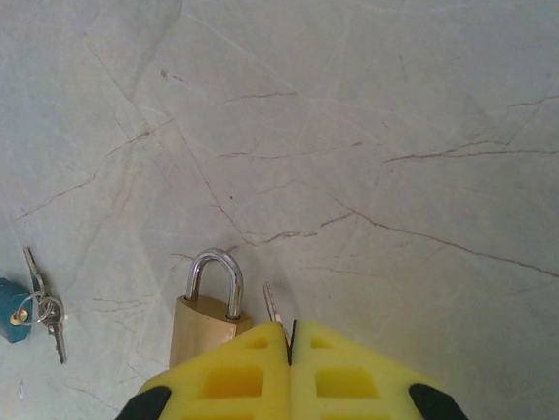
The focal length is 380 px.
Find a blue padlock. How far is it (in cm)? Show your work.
Location: (1, 296)
Edges: (6, 278), (6, 338)
Size in the image = 338 - 278 = 60 px
Real size ≈ 2.9 cm
Distance = focal length · real size / size in the image = 380 · 2.9 / 60 = 18.4 cm
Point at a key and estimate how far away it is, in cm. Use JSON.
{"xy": [54, 322], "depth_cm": 17.2}
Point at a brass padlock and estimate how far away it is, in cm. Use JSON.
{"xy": [207, 322], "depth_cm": 11.2}
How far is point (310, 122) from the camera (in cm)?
10.3
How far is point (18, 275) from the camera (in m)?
0.193
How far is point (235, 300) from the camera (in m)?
0.112
